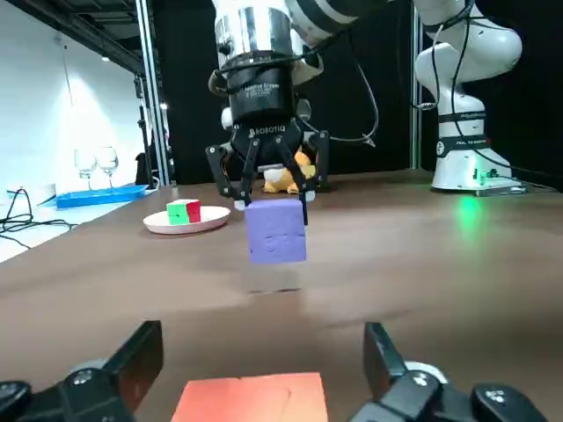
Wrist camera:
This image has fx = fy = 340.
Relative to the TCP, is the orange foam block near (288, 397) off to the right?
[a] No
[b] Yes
b
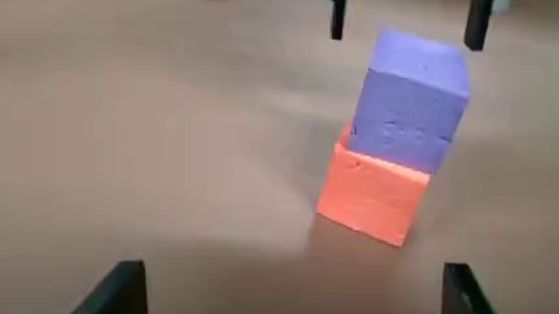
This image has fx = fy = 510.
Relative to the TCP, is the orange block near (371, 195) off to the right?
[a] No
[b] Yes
b
